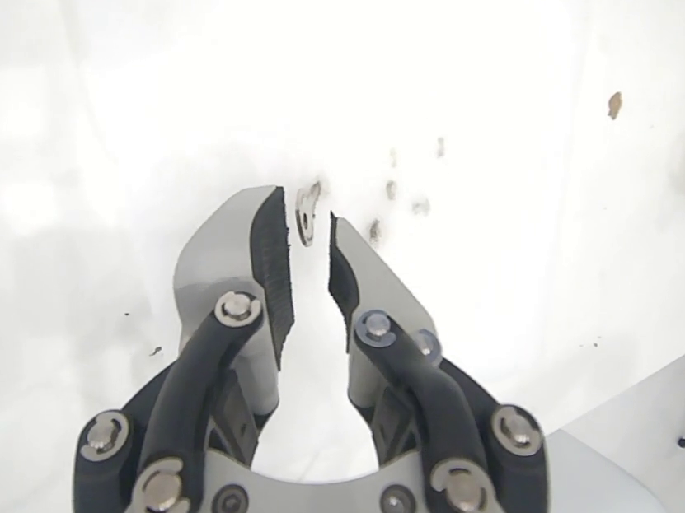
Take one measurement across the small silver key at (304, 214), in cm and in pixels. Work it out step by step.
Actual size ≈ 2.2 cm
Edge pixels: (300, 240), (310, 184)
Size in the image = √((310 - 300)² + (240 - 184)²) = 57 px
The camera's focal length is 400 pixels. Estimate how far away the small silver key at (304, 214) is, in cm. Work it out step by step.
Depth = focal length · actual size / size in the image = 400 · 2.2 / 57 = 15.4 cm
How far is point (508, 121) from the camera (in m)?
0.18
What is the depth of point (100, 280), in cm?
13.8
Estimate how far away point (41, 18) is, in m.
0.11
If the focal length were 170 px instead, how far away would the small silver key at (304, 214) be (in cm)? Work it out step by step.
Depth = focal length · actual size / size in the image = 170 · 2.2 / 57 = 6.6 cm
